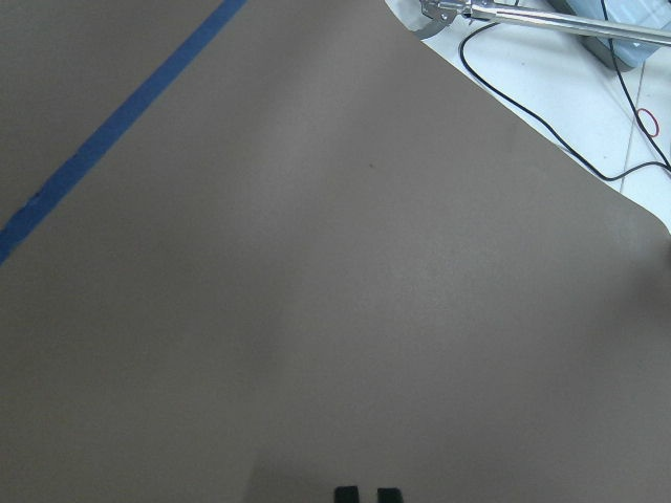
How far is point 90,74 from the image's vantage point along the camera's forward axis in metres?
0.240

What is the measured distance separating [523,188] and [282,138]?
0.174 m

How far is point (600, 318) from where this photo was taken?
1.075 ft

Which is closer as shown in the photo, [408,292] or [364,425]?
[364,425]

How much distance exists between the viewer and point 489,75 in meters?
0.532

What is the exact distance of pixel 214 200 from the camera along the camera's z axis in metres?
0.245

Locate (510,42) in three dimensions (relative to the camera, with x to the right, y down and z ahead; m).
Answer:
(0.202, -0.246, 0.565)

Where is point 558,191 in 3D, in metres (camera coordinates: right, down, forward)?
(0.160, -0.046, 0.352)

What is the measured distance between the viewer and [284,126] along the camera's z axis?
10.86 inches

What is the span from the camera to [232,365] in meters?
0.223

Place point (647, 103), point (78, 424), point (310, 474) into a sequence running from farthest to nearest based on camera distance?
point (647, 103) > point (310, 474) > point (78, 424)

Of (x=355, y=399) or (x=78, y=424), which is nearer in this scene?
(x=78, y=424)

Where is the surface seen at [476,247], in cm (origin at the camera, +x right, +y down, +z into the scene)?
(8.8, -0.4, 30.4)

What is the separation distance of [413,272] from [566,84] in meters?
0.440

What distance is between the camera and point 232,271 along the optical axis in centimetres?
23.7

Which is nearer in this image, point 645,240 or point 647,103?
point 645,240

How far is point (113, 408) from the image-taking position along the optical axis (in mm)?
198

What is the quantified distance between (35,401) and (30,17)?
183 millimetres

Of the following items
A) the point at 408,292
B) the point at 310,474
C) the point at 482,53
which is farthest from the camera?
the point at 482,53

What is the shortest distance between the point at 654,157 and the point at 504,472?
524 mm

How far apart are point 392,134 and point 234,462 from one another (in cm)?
20.7

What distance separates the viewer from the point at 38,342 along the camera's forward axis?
0.641ft

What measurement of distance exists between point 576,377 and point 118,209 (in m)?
0.279
